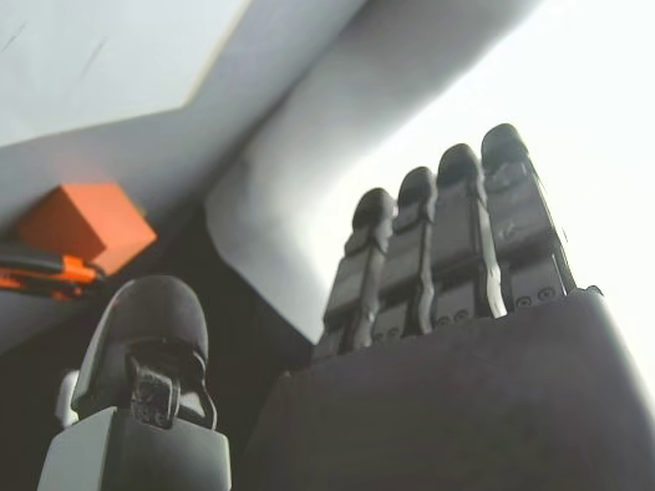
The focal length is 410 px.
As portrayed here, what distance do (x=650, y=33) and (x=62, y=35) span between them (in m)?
0.365

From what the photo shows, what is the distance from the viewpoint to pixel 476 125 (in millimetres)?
374

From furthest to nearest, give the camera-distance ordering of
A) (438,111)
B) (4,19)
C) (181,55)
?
(438,111)
(181,55)
(4,19)

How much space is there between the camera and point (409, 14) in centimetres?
36.3

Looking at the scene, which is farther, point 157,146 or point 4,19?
point 157,146

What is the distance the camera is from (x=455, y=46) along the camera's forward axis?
1.159ft

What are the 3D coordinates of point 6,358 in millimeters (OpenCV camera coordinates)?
(-492, 175, 661)

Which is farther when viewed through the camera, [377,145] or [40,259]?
[377,145]

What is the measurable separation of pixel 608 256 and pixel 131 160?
1.404 ft

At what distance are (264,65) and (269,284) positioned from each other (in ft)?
0.912

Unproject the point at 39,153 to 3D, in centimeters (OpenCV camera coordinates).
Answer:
(-17.3, -5.5, 26.7)

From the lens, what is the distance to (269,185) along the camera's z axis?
0.504 meters

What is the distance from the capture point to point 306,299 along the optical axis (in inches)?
20.86

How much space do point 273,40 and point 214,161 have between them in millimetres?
198

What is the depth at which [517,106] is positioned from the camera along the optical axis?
35.1cm

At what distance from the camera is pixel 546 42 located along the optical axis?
31.8 centimetres

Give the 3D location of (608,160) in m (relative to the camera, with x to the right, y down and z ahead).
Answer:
(0.238, -0.073, 0.332)

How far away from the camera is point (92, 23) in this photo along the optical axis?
201 millimetres

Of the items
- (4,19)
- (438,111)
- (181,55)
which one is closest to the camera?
(4,19)

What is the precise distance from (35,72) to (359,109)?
0.906 feet

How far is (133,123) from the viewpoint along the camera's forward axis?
30.5 centimetres

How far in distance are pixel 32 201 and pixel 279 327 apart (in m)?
0.338

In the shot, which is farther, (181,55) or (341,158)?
(341,158)
